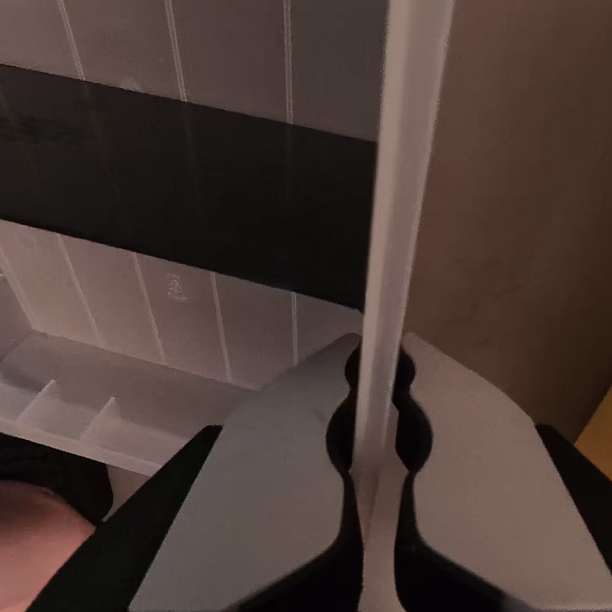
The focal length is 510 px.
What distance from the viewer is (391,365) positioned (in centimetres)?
8.7

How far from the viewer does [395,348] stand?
8.6 cm

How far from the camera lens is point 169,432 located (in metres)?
0.246

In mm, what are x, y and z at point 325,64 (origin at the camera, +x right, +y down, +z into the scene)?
(8, -66, 154)

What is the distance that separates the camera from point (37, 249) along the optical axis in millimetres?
243

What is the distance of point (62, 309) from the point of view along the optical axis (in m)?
0.265

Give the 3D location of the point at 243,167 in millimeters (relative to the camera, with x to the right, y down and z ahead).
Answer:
(-14, -34, 139)

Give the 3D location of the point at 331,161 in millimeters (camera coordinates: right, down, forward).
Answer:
(9, -38, 144)

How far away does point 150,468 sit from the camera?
0.234 meters

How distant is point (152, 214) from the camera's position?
0.391 ft

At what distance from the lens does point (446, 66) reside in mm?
141

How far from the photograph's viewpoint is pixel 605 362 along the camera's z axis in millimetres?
173
